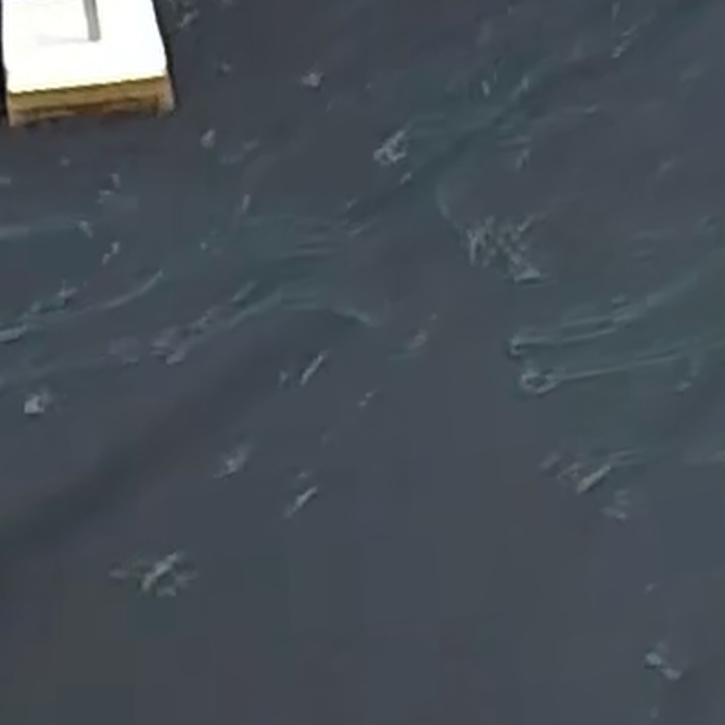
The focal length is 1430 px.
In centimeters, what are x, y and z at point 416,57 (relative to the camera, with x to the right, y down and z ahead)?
(2.4, -13.9, 64.7)

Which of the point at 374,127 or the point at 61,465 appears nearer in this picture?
the point at 61,465

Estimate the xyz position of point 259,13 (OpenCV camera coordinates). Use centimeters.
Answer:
(-5.2, -17.4, 70.8)

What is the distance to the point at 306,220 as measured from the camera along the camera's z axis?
0.555 metres

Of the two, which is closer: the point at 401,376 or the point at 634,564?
the point at 634,564

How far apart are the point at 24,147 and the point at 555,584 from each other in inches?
12.58

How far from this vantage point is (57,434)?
0.468 m

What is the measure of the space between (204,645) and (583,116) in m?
0.296

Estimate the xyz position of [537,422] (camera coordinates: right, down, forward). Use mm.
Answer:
(57, 19, 467)

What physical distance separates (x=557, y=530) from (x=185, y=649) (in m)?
0.113

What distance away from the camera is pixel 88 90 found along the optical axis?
631 millimetres

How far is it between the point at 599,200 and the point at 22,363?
8.77 inches

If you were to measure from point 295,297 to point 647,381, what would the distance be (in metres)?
0.129

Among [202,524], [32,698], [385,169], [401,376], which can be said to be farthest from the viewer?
[385,169]

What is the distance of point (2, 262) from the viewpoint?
20.99 inches

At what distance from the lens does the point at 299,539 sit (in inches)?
17.01

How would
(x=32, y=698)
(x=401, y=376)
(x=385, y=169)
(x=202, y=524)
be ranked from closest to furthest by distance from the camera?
(x=32, y=698) < (x=202, y=524) < (x=401, y=376) < (x=385, y=169)

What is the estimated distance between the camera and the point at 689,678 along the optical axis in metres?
0.387

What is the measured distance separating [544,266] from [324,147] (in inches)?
4.78

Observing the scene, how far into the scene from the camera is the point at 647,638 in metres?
0.396

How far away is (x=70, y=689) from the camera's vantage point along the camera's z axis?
1.287ft

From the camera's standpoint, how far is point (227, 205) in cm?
56.4

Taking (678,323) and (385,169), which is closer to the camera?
(678,323)
